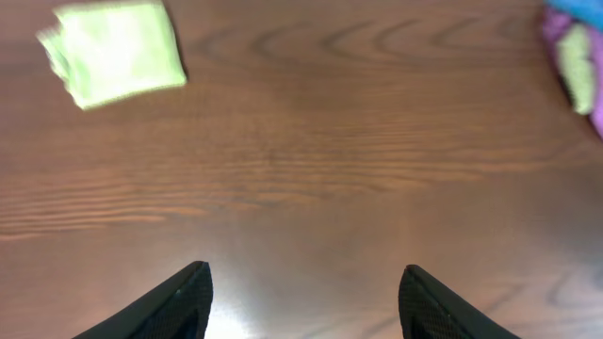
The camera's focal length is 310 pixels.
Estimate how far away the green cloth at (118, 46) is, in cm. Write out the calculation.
Actual span ≈ 16.5 cm
Endpoints: (51, 63), (173, 33)
Span in the image = sqrt((173 - 51)^2 + (63 - 33)^2) = 126 px
Distance from the camera = focal length * actual span / span in the image = 310 * 16.5 / 126 = 40.6 cm
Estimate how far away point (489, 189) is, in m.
0.506
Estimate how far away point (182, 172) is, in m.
0.440
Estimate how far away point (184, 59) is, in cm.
46.3
